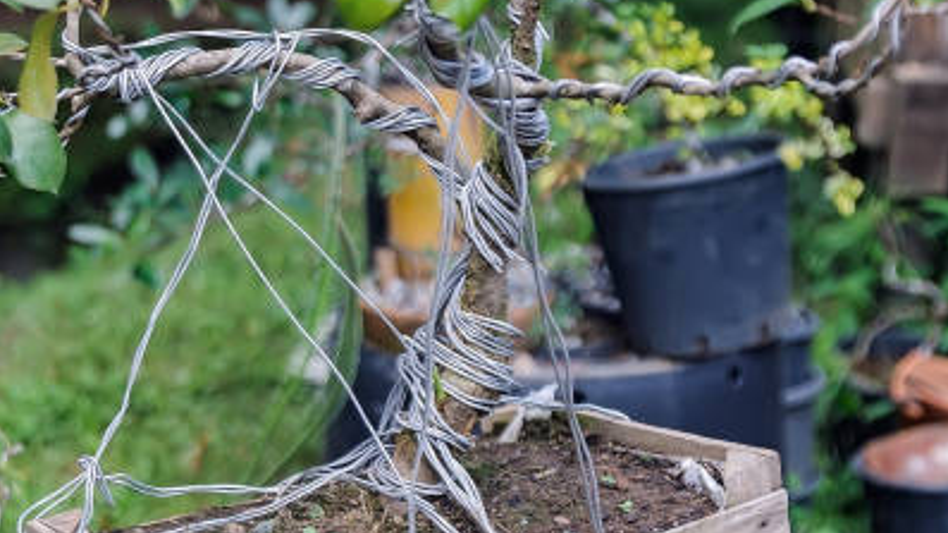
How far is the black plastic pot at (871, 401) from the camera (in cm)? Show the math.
Endpoints: (921, 329), (836, 460)
Real span ≈ 44.9 cm
Span in pixels = sqrt((921 - 836)^2 + (460 - 329)^2) = 156 px
Focal length ≈ 1740 px
Distance = focal length * real span / span in pixels = 1740 * 44.9 / 156 = 500.8 cm
